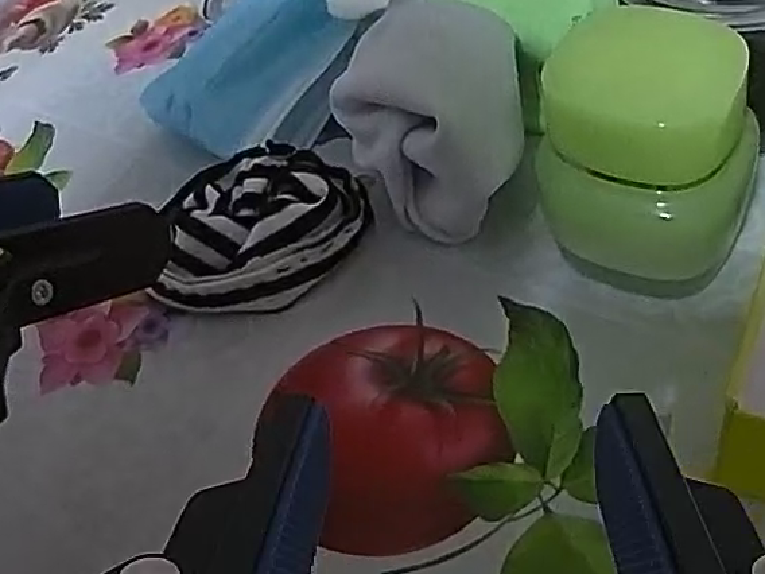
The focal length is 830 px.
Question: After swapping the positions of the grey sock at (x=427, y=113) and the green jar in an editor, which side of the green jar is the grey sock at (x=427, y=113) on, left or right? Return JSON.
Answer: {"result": "right"}

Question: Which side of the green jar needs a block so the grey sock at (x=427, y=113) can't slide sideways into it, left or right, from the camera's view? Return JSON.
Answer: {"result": "left"}

